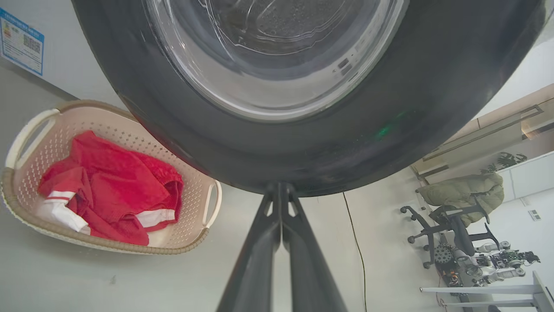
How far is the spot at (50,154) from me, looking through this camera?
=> Close to 0.297 m.
